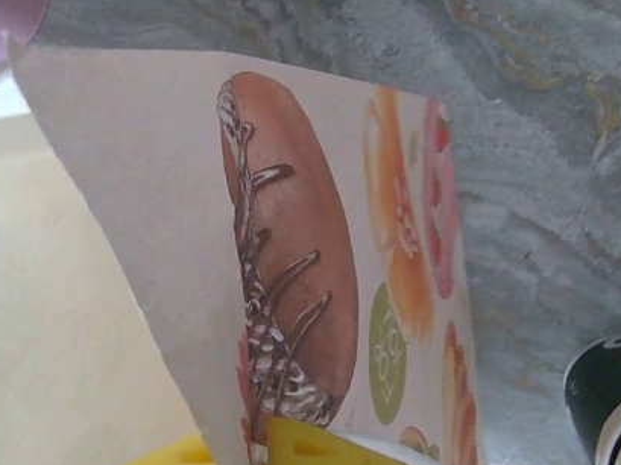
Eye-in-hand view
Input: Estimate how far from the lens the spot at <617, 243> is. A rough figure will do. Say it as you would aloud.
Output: thirty-four centimetres
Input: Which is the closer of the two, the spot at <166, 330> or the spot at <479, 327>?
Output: the spot at <166, 330>
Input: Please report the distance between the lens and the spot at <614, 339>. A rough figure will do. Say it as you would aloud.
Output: thirty-four centimetres
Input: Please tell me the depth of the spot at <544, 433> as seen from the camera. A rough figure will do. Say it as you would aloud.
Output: thirty-six centimetres
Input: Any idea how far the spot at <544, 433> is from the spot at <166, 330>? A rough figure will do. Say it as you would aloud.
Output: thirty-four centimetres
